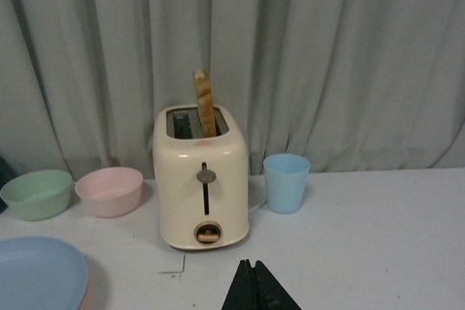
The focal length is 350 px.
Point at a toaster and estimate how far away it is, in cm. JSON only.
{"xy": [202, 172], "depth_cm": 42.8}
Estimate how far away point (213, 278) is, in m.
0.461
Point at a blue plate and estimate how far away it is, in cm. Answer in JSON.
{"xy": [7, 295], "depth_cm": 43.6}
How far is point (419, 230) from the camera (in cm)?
54.5
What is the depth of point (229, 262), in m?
0.488
